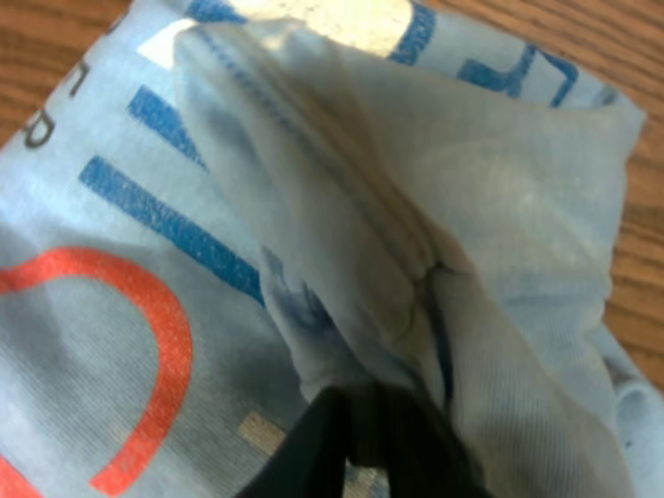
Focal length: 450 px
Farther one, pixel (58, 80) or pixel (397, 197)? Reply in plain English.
Pixel (58, 80) sits farther back.
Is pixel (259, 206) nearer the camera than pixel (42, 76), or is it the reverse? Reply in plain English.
Pixel (259, 206) is nearer.
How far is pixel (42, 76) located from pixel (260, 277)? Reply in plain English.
Just about 10.1 cm.
